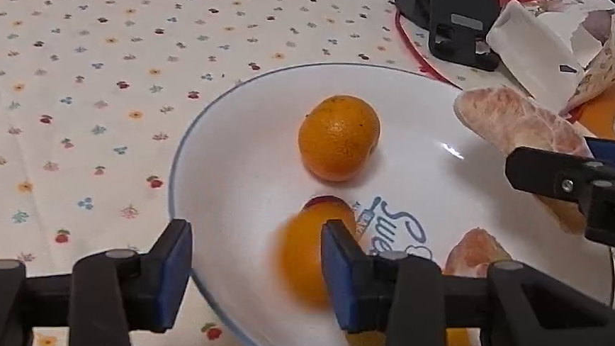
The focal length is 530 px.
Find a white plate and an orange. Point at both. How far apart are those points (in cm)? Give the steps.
White plate: at (431, 181), depth ≈ 27.3 cm
Orange: at (336, 140), depth ≈ 24.7 cm
Difference across the image ≈ 6.2 cm
Depth difference = 27.3 - 24.7 = 2.6 cm
Distance = sqrt(difference across the image^2 + depth difference^2) = sqrt(6.2^2 + 2.6^2) = 6.7 cm
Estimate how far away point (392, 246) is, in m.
0.24
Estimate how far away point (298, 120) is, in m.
0.28
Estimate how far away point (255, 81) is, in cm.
27.2
